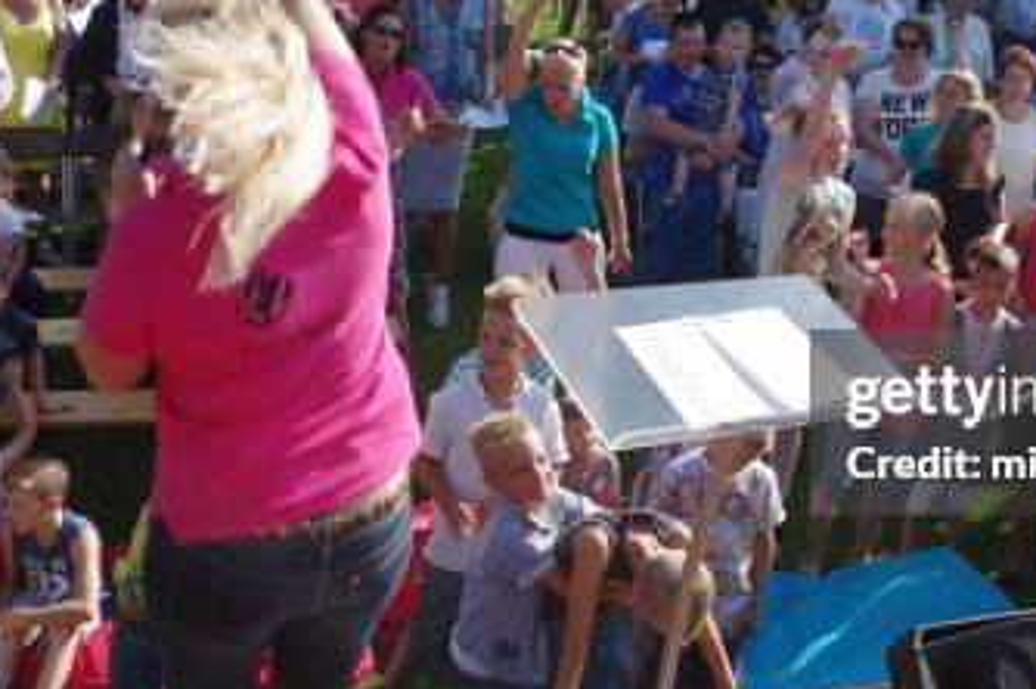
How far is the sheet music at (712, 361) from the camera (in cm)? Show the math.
Opposite edges: (630, 356), (808, 336)
True size: about 35.3 cm
Apparent size = sqrt((808 - 630)^2 + (356 - 336)^2) = 179 px
Focal length: about 1570 px
Distance from the camera = focal length * true size / apparent size = 1570 * 35.3 / 179 = 309.6 cm
